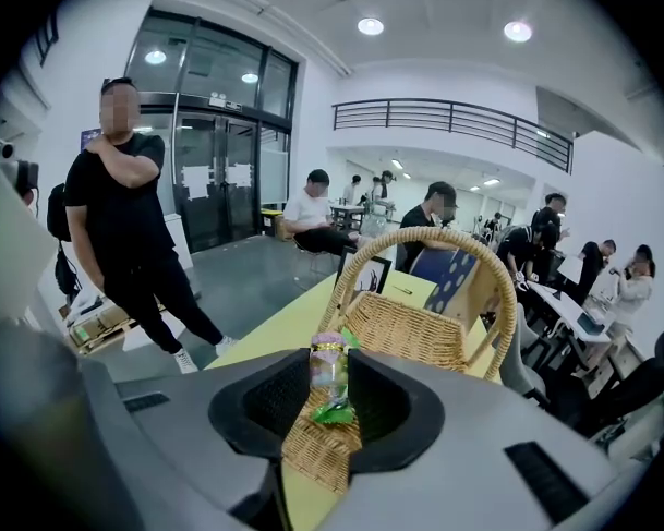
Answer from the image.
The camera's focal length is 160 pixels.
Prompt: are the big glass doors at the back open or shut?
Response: the glass doors are shut.

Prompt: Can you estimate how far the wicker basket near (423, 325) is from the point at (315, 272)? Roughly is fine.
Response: 2.2 m

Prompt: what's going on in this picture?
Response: a gripper is holding a small colourful packet by a woven basket on a yellow-green table, in a bright high-ceilinged room where several people are standing or sitting around.

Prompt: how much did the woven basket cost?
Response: can't tell from the photo.

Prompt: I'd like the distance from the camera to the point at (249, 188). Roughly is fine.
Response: 3.0 m

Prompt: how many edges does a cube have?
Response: a cube has twelve edges.

